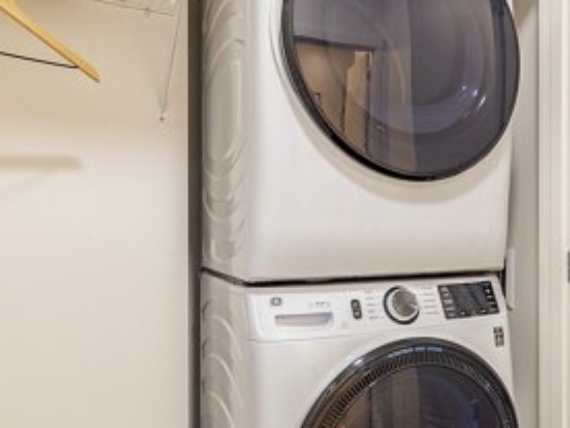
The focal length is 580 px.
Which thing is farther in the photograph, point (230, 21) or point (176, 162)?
point (176, 162)

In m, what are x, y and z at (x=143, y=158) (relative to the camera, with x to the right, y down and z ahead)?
(-0.36, -0.15, 1.69)

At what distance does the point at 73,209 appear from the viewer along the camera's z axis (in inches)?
64.4

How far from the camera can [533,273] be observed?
5.28 feet

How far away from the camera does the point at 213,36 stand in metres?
1.70

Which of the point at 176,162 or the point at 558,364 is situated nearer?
the point at 558,364

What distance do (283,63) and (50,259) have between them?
2.63 feet

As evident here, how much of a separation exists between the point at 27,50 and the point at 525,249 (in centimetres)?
143

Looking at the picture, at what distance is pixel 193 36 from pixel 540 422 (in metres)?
1.62

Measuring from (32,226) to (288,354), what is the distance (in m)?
0.76

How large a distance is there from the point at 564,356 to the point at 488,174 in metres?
0.53

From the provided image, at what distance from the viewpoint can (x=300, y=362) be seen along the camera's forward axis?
1225 mm

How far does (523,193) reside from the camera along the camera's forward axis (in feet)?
5.47

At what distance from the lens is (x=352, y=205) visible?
1.29m

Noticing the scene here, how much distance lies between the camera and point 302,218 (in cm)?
126

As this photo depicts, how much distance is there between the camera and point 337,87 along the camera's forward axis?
127cm

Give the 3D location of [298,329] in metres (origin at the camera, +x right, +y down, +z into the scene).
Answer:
(0.04, 0.25, 1.25)

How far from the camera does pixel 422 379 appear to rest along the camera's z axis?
1.29 metres

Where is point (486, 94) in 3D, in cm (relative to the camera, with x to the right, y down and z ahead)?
(49, -30, 138)

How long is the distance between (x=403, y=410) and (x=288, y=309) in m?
0.36
